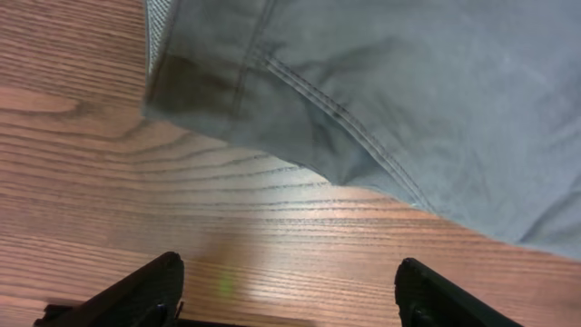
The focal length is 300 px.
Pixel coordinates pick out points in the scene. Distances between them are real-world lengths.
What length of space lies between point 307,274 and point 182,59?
18.6 cm

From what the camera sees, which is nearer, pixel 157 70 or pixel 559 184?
pixel 157 70

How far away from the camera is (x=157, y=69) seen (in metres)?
0.161

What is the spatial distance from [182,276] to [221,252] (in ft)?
0.462

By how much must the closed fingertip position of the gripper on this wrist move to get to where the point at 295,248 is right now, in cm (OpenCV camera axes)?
(0.3, 3.2, 13.5)

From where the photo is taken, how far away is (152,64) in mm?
159

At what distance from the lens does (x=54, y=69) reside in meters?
0.161

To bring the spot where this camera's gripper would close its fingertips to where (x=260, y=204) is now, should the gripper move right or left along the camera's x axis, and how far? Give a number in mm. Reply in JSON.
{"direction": "left", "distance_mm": 21}

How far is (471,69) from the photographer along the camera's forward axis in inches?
6.30

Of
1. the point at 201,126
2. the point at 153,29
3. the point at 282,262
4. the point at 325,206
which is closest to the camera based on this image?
the point at 153,29

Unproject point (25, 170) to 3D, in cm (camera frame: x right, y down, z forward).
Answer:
(-17.7, 0.4, 19.4)

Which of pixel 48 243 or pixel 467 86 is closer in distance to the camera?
pixel 467 86

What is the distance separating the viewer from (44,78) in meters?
0.163

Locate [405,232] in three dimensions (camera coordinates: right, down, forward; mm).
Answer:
(85, 51, 222)

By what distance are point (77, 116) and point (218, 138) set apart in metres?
0.084

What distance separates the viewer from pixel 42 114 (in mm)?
174

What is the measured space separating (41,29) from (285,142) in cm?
14.1

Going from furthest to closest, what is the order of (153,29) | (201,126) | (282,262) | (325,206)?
(282,262) > (325,206) > (201,126) > (153,29)

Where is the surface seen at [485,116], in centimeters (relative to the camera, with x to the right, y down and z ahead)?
(11.4, -2.8, 17.3)

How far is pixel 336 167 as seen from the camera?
190 mm

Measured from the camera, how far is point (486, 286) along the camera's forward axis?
0.254 meters

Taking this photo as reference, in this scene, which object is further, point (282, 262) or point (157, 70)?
point (282, 262)

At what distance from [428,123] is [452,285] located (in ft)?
0.408

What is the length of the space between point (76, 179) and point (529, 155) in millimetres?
297

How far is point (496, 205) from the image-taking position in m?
0.204

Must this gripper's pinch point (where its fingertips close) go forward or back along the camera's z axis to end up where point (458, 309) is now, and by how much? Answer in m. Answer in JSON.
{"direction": "back", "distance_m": 0.032}

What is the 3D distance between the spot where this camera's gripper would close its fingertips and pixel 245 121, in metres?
0.104
